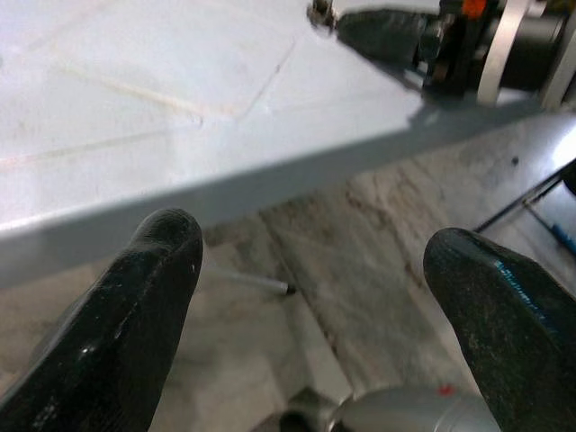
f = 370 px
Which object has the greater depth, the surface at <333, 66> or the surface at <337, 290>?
The surface at <337, 290>
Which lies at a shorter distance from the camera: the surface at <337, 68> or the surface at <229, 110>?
The surface at <229, 110>
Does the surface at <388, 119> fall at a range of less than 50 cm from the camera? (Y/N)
Y
